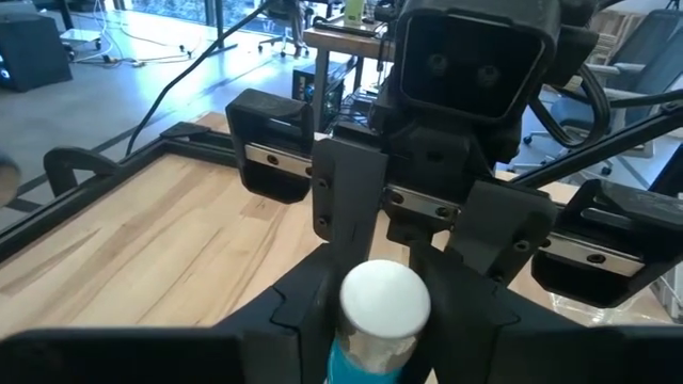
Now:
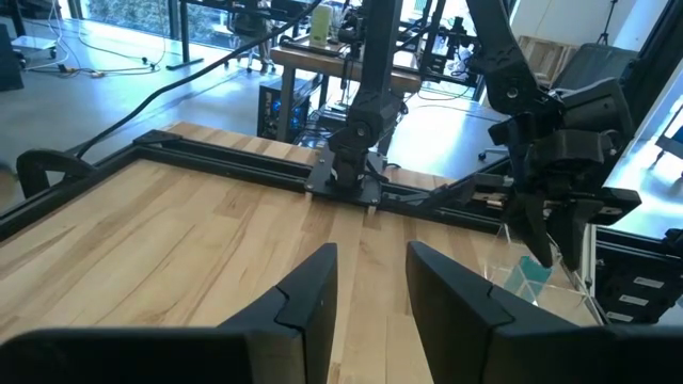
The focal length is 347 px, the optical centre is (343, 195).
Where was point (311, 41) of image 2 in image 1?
[345, 21]
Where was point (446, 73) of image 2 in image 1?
hidden
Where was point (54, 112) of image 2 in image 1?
[100, 102]
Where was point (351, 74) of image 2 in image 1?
[388, 55]
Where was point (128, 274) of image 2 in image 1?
[150, 286]
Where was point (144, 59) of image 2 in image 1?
[181, 46]
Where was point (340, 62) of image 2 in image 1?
[377, 42]
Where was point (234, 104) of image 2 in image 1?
[267, 89]
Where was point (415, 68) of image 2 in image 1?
hidden
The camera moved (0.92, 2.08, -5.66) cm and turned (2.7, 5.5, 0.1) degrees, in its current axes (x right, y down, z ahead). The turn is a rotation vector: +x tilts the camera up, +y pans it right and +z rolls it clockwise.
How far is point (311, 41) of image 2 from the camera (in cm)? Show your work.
Same point in image 1: (345, 21)
Lens distortion: small
Corrected for the turn = (345, 21) rotated by (-2.7, -5.5, -0.1) degrees = (312, 40)
Parallax in x = 312 - 311 = 1 px, too small to triangulate
Estimated depth ~ 194.9 cm
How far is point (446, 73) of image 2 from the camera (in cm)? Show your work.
Same point in image 1: hidden, so can't triangulate
Estimated depth ~ 211.2 cm
